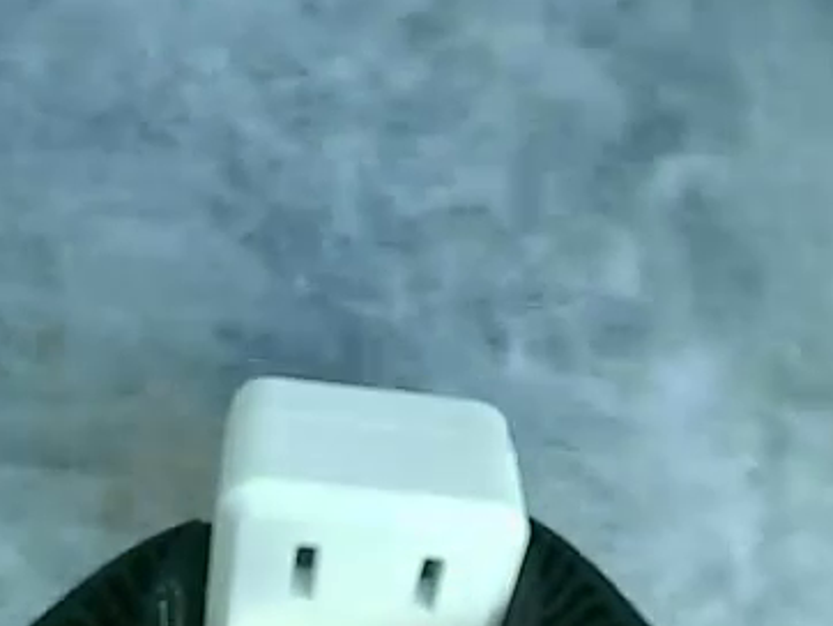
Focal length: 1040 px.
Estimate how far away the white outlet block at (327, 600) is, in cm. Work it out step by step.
Real size ~ 3.2 cm
Endpoints: (207, 586), (504, 621)
Size in the image = sqrt((504 - 207)**2 + (621 - 586)**2) = 299 px
Depth = focal length * real size / size in the image = 1040 * 3.2 / 299 = 11.1 cm
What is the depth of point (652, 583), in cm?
14.6
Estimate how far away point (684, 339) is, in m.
0.127
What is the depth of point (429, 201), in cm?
11.9
